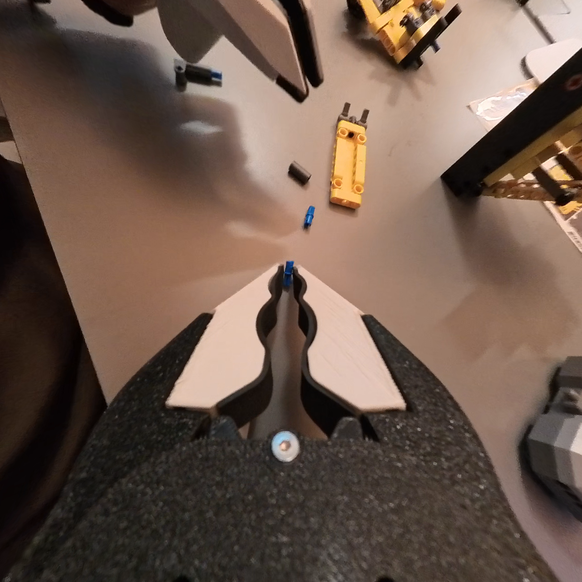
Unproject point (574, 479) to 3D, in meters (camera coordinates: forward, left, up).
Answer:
(0.135, -0.158, -0.105)

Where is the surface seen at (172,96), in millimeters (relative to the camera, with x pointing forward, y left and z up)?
(172, 84, 137)

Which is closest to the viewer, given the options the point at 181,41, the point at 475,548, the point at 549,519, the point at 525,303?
the point at 475,548

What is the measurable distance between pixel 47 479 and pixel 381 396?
163mm

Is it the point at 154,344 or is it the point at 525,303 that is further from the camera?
the point at 525,303

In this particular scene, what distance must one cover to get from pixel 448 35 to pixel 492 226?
0.773ft

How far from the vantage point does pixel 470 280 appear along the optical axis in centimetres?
19.3

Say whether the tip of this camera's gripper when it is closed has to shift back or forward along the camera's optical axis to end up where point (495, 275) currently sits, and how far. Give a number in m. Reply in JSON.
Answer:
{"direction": "forward", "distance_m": 0.048}

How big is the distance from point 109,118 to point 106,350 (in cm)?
14.7

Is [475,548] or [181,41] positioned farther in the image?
[181,41]

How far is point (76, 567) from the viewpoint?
3.7 centimetres

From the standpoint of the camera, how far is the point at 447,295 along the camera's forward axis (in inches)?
7.27

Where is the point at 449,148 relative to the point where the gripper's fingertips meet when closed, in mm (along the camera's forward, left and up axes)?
(74, -147, 118)

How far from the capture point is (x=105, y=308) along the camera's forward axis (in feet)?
0.43

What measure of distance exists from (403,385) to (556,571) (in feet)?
0.70

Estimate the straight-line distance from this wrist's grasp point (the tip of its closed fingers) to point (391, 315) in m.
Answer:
0.08

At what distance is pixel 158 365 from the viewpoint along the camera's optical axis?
2.93 inches

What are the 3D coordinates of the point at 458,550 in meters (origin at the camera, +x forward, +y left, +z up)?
(0.039, -0.027, -0.042)

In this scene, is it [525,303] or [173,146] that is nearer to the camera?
[173,146]

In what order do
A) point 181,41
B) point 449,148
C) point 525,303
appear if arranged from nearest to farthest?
point 181,41, point 525,303, point 449,148

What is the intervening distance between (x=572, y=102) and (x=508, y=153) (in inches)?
1.38

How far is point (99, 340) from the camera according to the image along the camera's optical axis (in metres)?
0.13

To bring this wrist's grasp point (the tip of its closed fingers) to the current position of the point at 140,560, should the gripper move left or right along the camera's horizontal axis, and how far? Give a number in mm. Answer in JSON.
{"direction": "left", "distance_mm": 24}

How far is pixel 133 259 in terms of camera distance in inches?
5.51

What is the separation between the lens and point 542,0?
1.148 feet

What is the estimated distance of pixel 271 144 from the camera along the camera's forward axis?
18.2cm

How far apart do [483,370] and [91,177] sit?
0.940 feet
